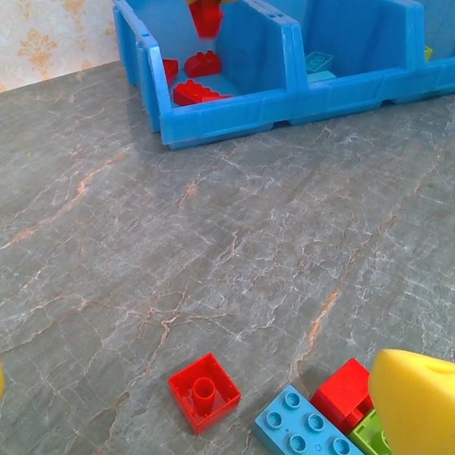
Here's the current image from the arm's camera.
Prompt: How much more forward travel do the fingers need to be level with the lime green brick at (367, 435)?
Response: 2.5in

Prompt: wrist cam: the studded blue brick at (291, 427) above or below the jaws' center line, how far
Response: down: 4.6in

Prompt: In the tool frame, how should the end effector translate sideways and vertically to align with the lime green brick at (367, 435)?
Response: right: 3.9in, then down: 4.6in

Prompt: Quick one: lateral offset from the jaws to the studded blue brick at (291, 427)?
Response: right: 2.3in

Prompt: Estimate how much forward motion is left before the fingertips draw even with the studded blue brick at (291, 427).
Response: 2.7in

